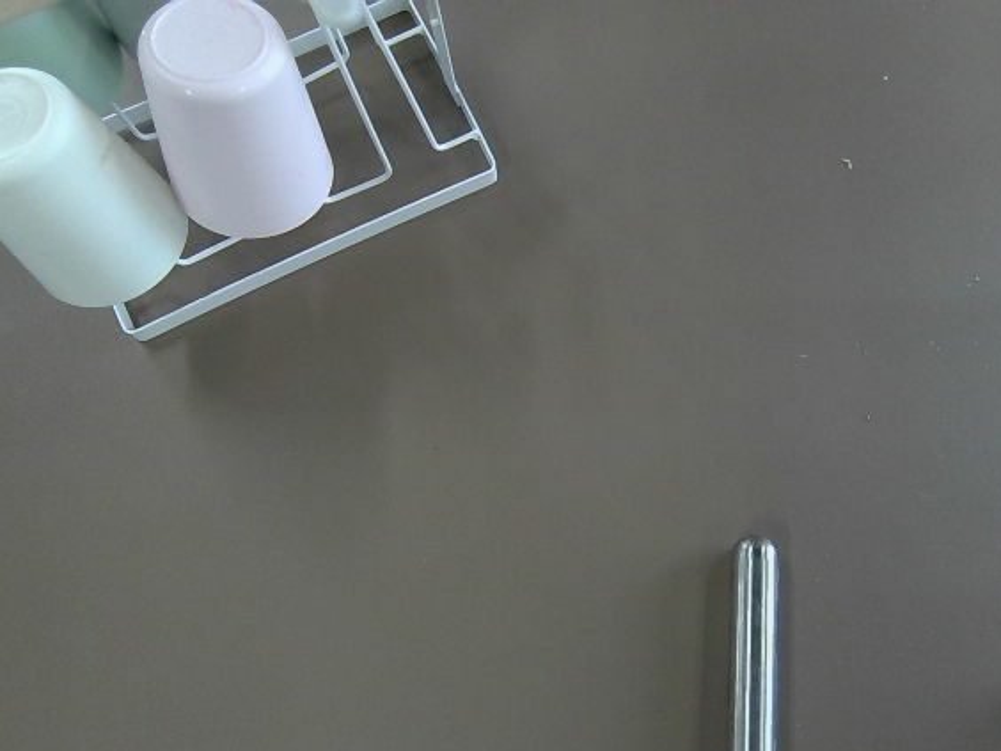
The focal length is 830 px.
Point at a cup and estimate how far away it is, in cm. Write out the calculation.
Position in the image: (242, 142)
Edges: (160, 139), (305, 90)
Size in the image = sqrt((305 - 160)**2 + (139 - 90)**2) = 153 px
Actual size ~ 6.4 cm
Distance = focal length * actual size / size in the image = 830 * 6.4 / 153 = 34.7 cm
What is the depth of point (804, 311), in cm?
47.4
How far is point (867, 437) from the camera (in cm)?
46.0
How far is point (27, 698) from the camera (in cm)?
42.8
